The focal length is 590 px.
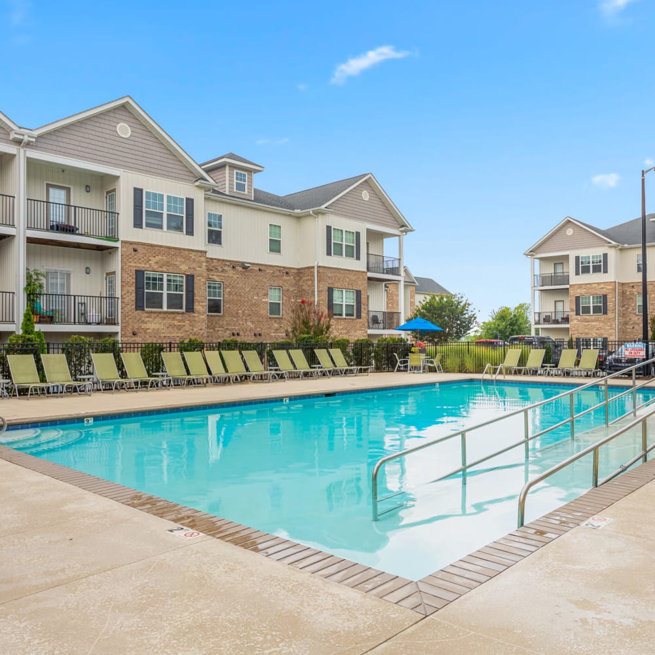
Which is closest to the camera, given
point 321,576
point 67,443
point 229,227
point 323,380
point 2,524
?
point 321,576

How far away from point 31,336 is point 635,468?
13844 millimetres

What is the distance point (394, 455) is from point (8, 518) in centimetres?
304

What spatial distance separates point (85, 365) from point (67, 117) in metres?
7.70

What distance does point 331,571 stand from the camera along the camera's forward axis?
135 inches

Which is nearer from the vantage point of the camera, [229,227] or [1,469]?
[1,469]

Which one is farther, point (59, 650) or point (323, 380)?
point (323, 380)

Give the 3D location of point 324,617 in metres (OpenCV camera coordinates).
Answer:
(-0.01, 1.38, 2.80)

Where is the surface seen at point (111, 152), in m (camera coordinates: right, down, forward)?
(-6.92, -5.58, 18.91)

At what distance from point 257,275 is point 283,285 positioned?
1434 millimetres

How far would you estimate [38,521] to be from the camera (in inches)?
174

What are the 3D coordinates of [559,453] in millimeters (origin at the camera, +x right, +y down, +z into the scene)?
(3370, 1830, 8578)

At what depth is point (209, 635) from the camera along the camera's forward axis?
2.65m

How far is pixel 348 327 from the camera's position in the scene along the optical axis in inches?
1023

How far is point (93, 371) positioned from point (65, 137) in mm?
7412

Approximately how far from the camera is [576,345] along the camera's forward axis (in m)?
22.0

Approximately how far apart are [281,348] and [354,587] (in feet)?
55.9

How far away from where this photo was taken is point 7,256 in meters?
17.2

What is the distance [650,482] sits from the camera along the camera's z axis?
5.37 meters

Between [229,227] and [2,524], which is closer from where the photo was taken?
[2,524]

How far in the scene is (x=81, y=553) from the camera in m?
3.72

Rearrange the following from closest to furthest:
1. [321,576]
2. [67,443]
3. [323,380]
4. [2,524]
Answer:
[321,576] → [2,524] → [67,443] → [323,380]

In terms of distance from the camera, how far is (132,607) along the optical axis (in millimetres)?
2930
